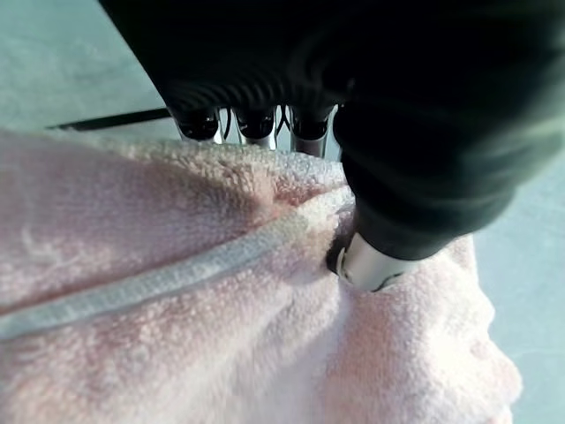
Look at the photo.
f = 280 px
Which of these is closer to the viewer: the spot at pixel (199, 77) or the spot at pixel (539, 236)?
Answer: Comparing how far the spot at pixel (199, 77) and the spot at pixel (539, 236) are from the camera, the nearer is the spot at pixel (199, 77).
Which of these is closer to the viewer: the spot at pixel (404, 200) or the spot at pixel (543, 252)?
Answer: Comparing how far the spot at pixel (404, 200) and the spot at pixel (543, 252) are from the camera, the nearer is the spot at pixel (404, 200).
Which of these is closer to the viewer: the spot at pixel (541, 405) or the spot at pixel (42, 120)?
Answer: Comparing how far the spot at pixel (541, 405) and the spot at pixel (42, 120) are from the camera, the nearer is the spot at pixel (42, 120).
How far away does the spot at pixel (407, 257) sit from the point where this was shot?
Answer: The camera is separated from the spot at pixel (407, 257) by 8.5 cm.
